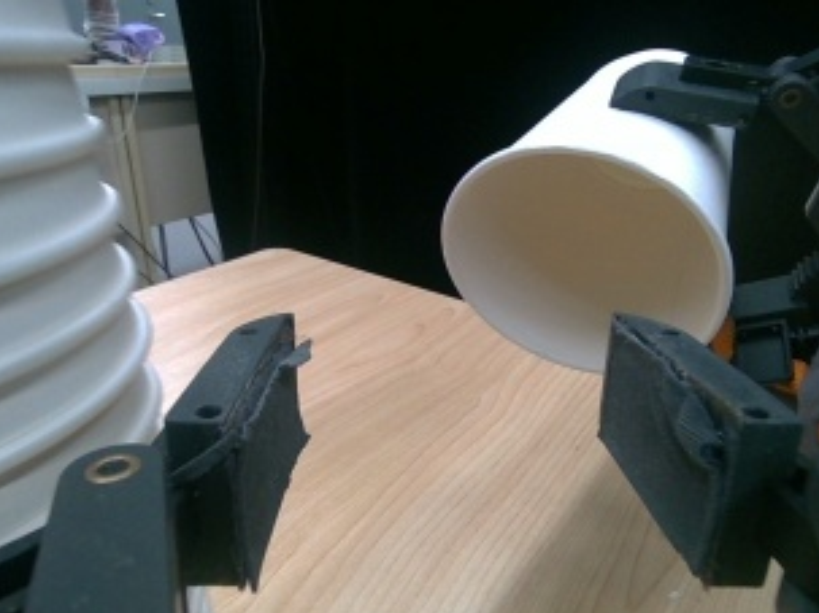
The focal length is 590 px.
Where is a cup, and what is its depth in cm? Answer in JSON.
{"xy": [585, 222], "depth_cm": 18.9}
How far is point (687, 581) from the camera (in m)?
0.254
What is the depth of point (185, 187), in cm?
165.0
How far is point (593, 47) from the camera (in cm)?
97.1
